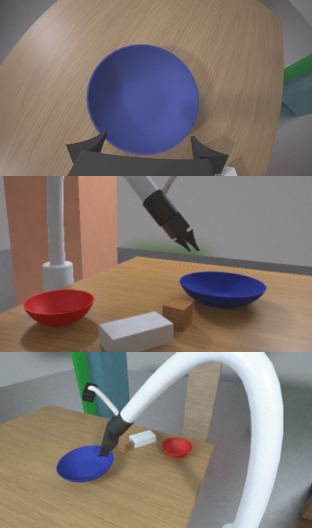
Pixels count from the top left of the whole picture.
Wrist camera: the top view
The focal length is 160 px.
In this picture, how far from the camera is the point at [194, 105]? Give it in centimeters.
27.1 centimeters

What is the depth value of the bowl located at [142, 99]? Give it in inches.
11.5 inches

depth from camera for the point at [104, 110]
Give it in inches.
10.2 inches

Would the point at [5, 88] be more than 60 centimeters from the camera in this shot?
nope

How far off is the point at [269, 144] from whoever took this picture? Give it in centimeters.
32.6 centimeters

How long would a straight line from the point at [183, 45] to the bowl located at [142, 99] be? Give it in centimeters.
16.0 centimeters

